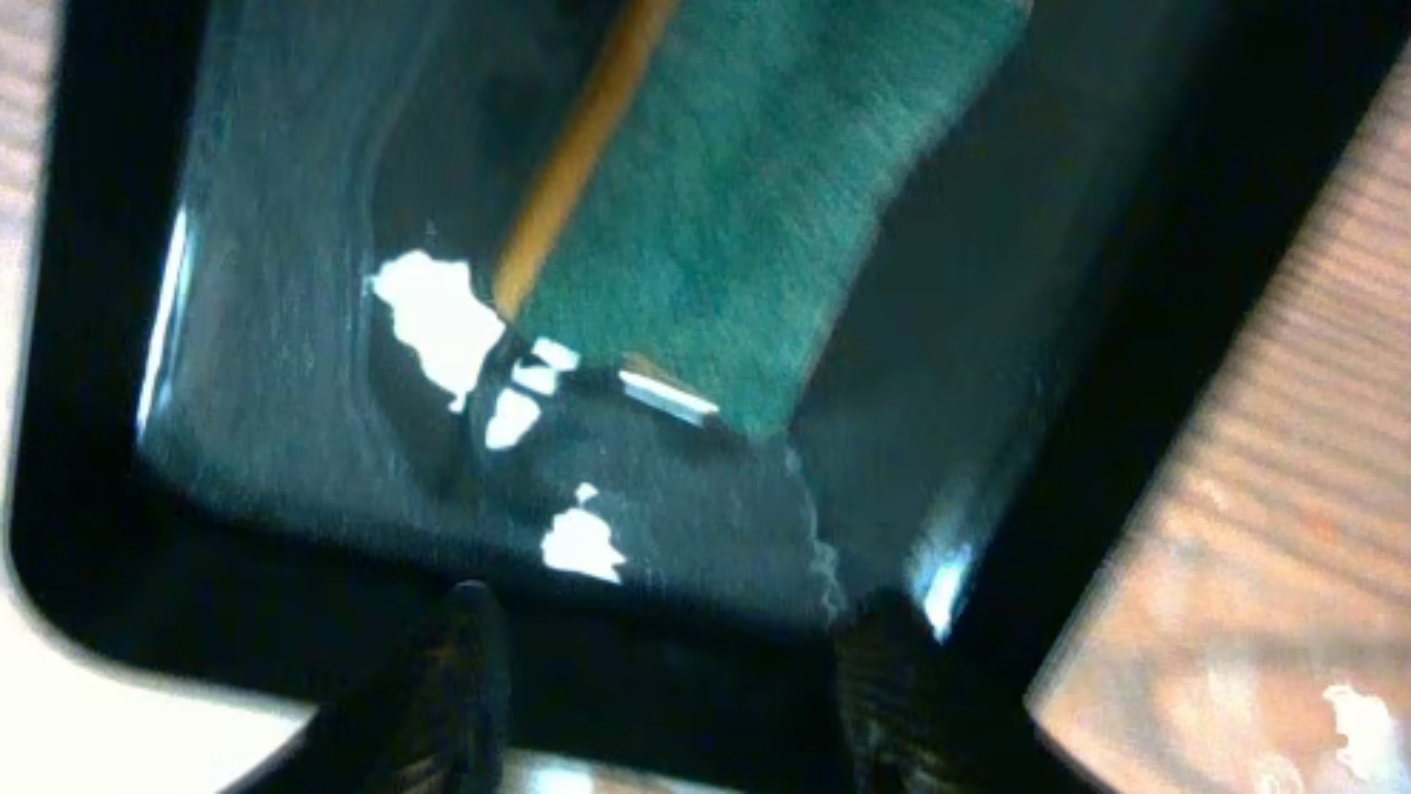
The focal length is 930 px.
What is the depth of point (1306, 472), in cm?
21.4
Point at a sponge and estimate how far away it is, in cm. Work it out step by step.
Position in the image: (812, 38)
Opposite edges: (605, 54), (888, 196)
Span in pixels = sqrt((888 - 605)^2 + (196 - 54)^2) = 317 px
Actual span: about 5.2 cm
Distance = focal length * actual span / span in pixels = 930 * 5.2 / 317 = 15.3 cm
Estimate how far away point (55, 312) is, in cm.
14.7
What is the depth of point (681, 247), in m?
0.155
